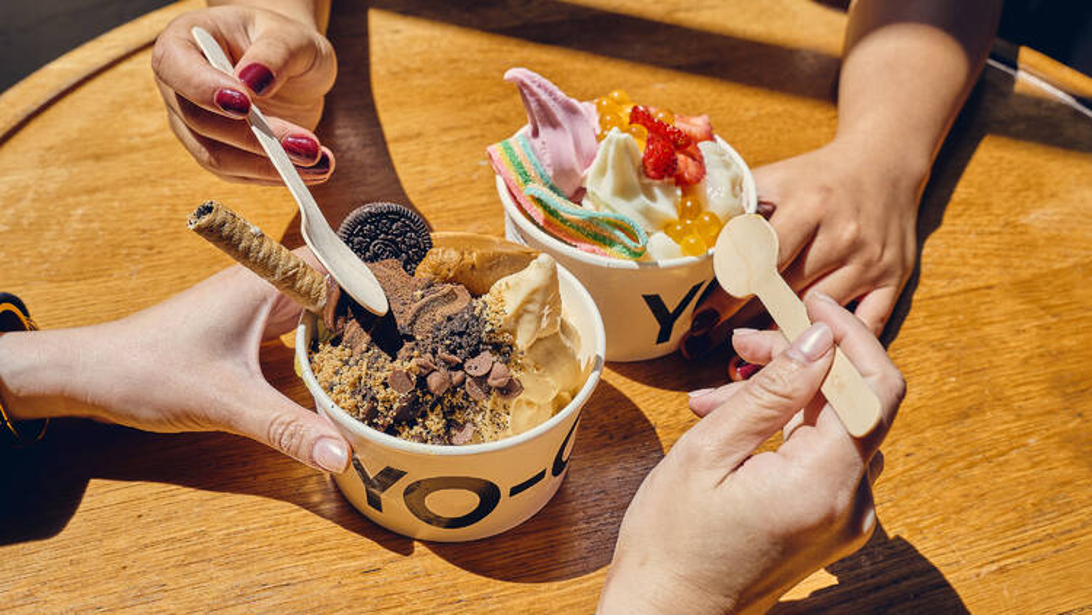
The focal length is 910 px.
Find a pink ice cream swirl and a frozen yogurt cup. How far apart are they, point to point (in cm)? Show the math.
Pink ice cream swirl: pixel (558, 128), depth ~ 41.2 cm
Frozen yogurt cup: pixel (468, 468), depth ~ 31.0 cm
Gap across the image ~ 13.9 cm
Depth gap = 41.2 - 31.0 = 10.2 cm
Straight-line distance = sqrt(gap across the image**2 + depth gap**2) = sqrt(13.9**2 + 10.2**2) = 17.2 cm
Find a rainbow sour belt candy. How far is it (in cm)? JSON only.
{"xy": [561, 207], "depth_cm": 38.5}
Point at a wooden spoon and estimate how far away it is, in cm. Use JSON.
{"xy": [306, 201], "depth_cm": 32.7}
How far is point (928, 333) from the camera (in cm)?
44.2
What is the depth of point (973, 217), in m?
0.500
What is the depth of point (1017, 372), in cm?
42.7
